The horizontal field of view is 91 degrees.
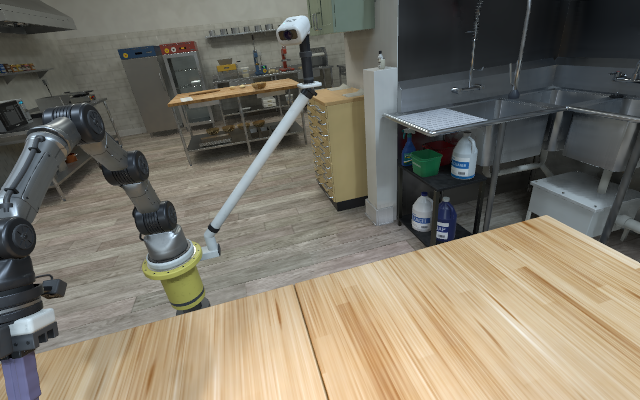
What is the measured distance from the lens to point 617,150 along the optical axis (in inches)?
66.83

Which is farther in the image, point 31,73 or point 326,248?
point 31,73

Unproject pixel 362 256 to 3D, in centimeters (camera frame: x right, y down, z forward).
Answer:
(30.8, 40.9, 227.3)

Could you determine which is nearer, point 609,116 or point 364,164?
point 609,116

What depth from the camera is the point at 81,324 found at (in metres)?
1.970

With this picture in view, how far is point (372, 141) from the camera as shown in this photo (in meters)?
2.350

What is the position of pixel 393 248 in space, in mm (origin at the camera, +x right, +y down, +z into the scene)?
(543, 358, 2318)

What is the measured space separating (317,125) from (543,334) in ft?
8.054

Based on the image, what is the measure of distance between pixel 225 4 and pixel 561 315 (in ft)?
24.147

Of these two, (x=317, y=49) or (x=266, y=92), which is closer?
(x=266, y=92)

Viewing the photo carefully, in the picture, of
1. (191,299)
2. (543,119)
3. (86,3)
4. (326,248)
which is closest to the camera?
(191,299)

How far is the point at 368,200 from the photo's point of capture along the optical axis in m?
2.701

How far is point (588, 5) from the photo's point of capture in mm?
2144

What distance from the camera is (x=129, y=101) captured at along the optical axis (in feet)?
21.317

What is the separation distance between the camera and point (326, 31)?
7.795ft

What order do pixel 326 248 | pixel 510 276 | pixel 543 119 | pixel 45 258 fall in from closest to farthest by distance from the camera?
pixel 510 276 < pixel 543 119 < pixel 326 248 < pixel 45 258

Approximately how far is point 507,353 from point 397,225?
2044 mm

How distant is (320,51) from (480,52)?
17.078 feet

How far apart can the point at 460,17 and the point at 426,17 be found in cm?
25.6

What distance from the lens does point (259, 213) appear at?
301.6 centimetres

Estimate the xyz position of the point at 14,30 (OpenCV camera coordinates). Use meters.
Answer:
(-4.486, -2.489, 4.606)

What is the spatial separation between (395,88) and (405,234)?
1091 mm

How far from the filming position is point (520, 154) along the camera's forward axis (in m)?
2.006
